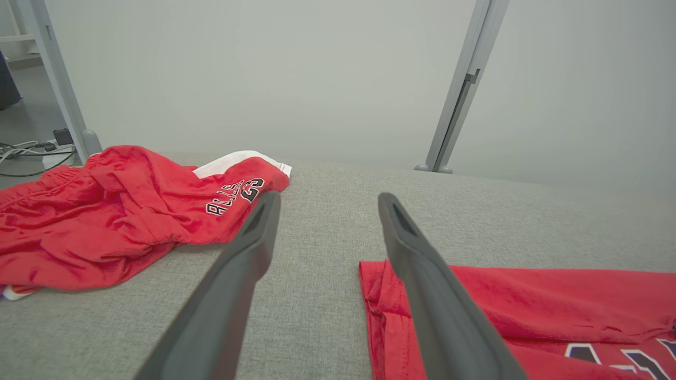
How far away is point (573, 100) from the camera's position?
2.025 feet

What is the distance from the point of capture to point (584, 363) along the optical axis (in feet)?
0.542

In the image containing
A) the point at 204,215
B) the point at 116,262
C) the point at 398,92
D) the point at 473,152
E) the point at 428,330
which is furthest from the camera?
the point at 473,152

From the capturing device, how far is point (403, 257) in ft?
0.258

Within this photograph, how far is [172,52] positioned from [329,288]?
672 millimetres

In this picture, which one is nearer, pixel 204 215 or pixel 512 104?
pixel 204 215

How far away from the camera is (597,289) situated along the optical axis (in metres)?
0.212

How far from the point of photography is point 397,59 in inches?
23.28

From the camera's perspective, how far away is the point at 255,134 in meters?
0.706

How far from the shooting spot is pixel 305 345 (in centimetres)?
17.7

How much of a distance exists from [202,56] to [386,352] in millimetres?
694

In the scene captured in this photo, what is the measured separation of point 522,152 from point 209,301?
0.847 metres

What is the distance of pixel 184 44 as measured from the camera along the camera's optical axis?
1.939 feet

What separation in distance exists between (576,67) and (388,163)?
49.4 cm

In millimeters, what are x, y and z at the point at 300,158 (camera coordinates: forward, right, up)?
(736, -101, 71)

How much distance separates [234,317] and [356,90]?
0.630 metres

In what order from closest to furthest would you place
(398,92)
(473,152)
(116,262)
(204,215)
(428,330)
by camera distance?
(428,330) → (116,262) → (204,215) → (398,92) → (473,152)

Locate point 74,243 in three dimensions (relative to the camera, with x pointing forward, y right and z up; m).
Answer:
(0.207, -0.219, -0.051)

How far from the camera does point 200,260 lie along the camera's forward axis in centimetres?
22.8

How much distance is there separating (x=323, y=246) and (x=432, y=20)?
0.554 m

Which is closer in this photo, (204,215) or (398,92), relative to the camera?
(204,215)

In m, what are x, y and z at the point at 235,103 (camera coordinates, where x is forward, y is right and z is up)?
(0.662, -0.258, 0.204)

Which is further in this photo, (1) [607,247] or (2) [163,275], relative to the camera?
(1) [607,247]
